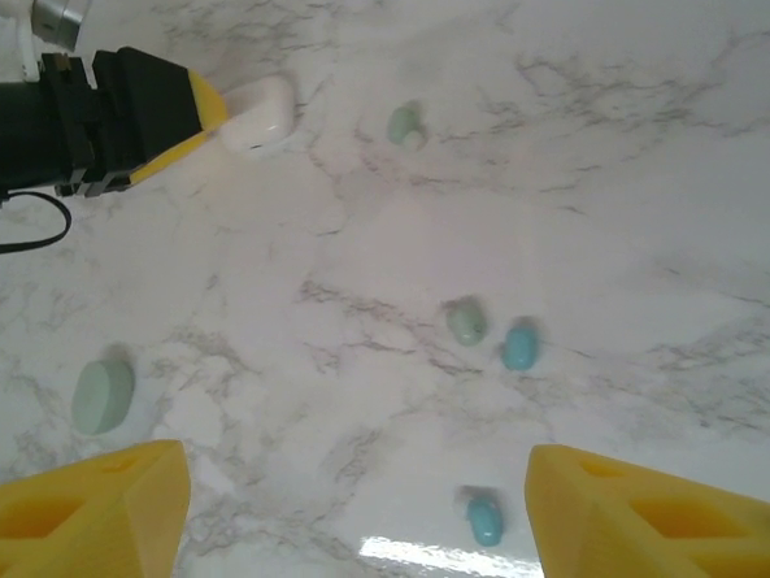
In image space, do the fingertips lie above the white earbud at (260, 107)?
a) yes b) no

b)

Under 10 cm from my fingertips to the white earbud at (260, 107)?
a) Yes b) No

b)

